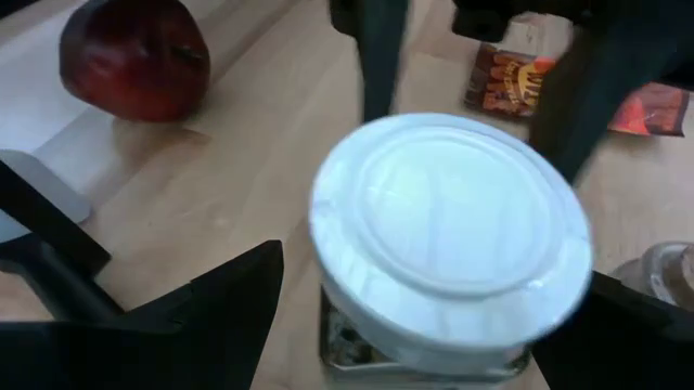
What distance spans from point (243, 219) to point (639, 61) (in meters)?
0.16

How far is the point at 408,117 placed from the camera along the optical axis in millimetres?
74

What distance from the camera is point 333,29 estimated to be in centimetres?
29.4

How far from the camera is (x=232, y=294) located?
0.07 meters

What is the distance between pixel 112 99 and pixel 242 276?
15.9cm

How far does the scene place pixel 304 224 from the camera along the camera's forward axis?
0.18 metres

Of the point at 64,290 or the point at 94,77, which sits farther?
the point at 94,77

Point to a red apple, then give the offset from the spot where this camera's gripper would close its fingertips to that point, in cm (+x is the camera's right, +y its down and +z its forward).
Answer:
(131, 54), offset (-11.8, -9.1, 6.3)

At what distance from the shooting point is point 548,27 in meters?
0.32

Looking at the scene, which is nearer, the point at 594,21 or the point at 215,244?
the point at 594,21

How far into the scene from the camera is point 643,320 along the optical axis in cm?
5.9

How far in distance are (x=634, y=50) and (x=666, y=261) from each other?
6.9 cm

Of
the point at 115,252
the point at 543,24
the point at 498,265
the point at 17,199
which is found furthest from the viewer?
the point at 543,24

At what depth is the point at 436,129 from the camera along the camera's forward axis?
0.231 ft

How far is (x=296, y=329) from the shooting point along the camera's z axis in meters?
0.14

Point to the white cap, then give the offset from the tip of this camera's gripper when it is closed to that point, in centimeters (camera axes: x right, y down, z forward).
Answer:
(450, 206), offset (0.7, -1.8, -5.1)

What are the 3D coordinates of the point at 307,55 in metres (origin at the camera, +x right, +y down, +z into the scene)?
(-0.033, -0.110, 0.269)

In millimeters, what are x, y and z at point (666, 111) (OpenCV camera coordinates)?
(192, -54, 211)

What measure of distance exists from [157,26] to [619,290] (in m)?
0.22
